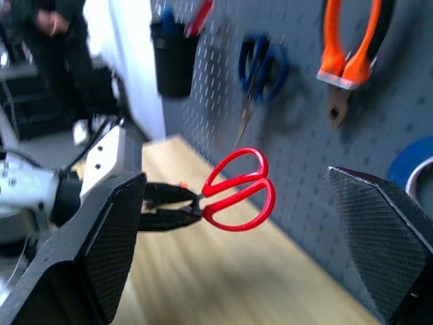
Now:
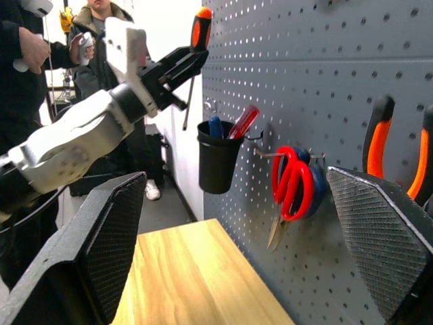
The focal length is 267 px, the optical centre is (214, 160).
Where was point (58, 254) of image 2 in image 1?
on the gripper
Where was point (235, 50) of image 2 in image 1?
out of view
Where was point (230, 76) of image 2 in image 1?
out of view
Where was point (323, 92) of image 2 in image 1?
out of view
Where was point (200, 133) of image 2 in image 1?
[153, 33]
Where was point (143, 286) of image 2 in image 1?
hidden
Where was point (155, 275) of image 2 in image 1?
hidden
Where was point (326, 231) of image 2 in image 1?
[285, 117]
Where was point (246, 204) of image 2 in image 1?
[208, 113]
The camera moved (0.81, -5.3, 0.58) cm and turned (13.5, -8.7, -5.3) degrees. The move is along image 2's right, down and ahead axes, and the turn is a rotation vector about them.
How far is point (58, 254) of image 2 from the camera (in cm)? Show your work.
Same point in image 1: it moves with the camera, so can't triangulate
Depth ≈ 5.7 cm
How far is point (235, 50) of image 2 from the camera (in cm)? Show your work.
Same point in image 1: out of view, so can't triangulate
Depth ≈ 50.5 cm
